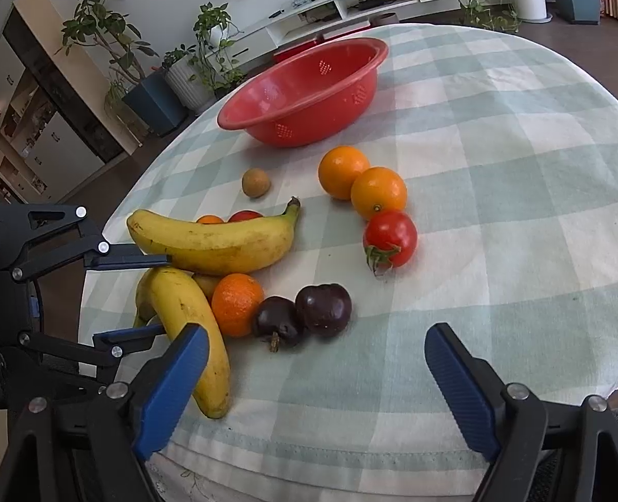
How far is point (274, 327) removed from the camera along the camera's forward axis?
0.16m

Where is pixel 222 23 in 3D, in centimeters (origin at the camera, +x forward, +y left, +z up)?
(167.2, 60.2, 154.6)

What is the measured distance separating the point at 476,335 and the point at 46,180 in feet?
15.75

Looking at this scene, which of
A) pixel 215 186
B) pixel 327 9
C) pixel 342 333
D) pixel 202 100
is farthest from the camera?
pixel 202 100

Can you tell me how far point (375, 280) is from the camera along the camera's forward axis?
17.4 centimetres

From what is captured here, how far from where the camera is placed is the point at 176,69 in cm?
183.7

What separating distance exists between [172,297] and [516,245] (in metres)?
0.20

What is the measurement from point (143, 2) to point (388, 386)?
2810mm

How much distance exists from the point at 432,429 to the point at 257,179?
9.00 inches

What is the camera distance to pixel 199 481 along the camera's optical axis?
13.8 centimetres

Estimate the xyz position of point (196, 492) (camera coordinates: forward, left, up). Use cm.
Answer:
(13.4, 6.6, -14.1)

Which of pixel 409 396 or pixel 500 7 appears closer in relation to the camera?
pixel 409 396

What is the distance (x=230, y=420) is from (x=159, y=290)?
0.09m

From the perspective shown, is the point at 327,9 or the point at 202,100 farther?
the point at 202,100

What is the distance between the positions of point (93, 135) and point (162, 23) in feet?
4.63

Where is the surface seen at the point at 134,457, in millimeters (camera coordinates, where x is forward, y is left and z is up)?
(48, 37, -44)

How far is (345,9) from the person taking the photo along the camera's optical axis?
1.54m

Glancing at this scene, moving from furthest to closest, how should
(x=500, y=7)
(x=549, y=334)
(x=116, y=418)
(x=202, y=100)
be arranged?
(x=202, y=100), (x=500, y=7), (x=549, y=334), (x=116, y=418)

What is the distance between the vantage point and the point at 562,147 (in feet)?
0.51

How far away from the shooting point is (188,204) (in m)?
0.34

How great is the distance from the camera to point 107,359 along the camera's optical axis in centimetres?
15.2

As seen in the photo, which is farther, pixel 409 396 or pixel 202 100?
pixel 202 100

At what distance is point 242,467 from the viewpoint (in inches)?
5.30
